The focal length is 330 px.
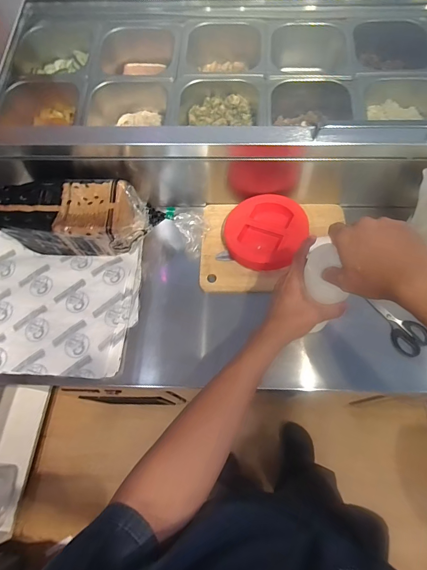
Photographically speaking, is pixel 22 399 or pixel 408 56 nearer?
pixel 408 56

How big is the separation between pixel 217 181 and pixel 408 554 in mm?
1434

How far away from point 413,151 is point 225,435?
1.805 ft

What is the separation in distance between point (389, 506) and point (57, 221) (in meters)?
1.462

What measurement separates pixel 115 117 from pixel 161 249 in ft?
0.982

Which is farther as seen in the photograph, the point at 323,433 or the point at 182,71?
the point at 323,433

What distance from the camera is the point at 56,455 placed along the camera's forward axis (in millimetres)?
1357

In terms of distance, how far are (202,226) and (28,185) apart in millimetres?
333

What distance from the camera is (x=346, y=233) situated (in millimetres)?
340

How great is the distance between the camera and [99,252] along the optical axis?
0.653m

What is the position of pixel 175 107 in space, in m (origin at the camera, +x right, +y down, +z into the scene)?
(-0.072, -0.345, 0.608)

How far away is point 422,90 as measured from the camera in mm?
604

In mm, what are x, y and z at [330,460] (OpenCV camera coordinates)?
(455, 667, 1288)

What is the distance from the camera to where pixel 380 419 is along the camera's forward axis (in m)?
1.285

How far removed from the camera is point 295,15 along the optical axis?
0.675 metres

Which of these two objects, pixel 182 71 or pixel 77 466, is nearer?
pixel 182 71

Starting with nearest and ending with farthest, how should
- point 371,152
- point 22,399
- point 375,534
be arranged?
point 375,534 → point 371,152 → point 22,399

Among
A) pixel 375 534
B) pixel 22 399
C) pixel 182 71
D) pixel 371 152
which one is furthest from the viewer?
pixel 22 399

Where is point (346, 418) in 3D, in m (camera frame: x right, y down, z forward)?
(0.526, 0.520, 1.301)

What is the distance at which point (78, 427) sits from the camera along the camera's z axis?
1386 mm

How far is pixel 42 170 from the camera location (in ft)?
2.132

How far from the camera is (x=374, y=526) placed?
0.533 meters

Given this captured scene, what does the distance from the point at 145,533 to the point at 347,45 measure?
84.2 cm
